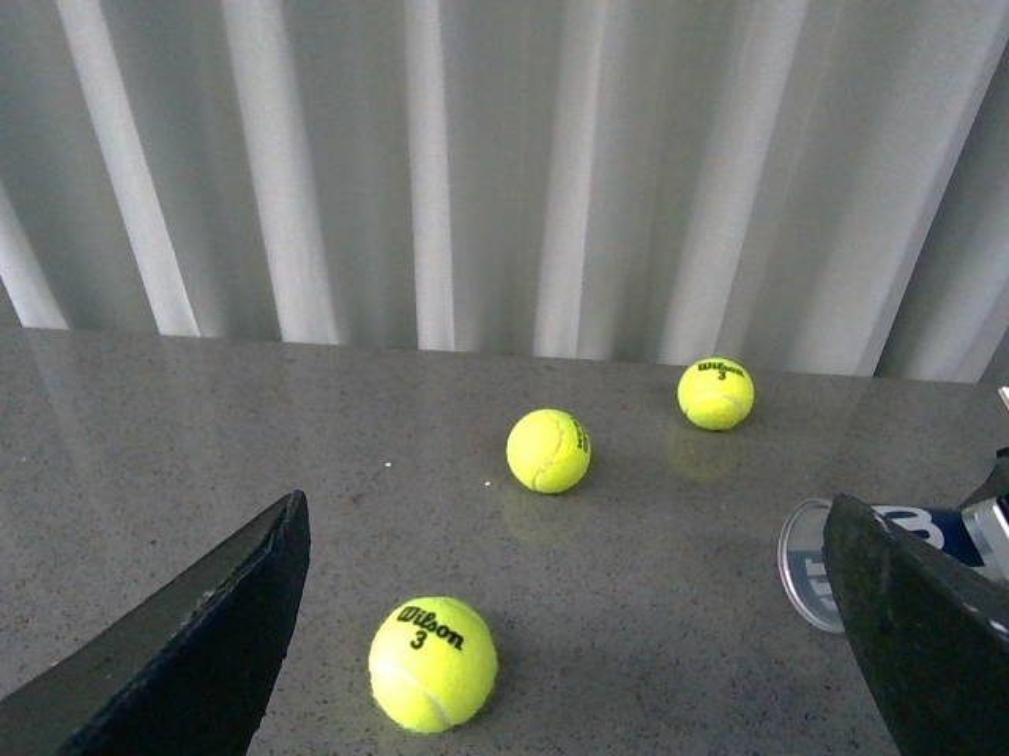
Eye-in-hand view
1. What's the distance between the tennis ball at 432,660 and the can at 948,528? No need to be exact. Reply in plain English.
About 0.27 metres apart.
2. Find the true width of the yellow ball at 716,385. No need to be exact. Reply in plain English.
It measures about 0.07 metres.
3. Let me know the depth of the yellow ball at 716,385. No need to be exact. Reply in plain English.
Maybe 0.58 metres.
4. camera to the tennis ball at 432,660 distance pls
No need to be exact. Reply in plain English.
Depth: 0.31 metres.
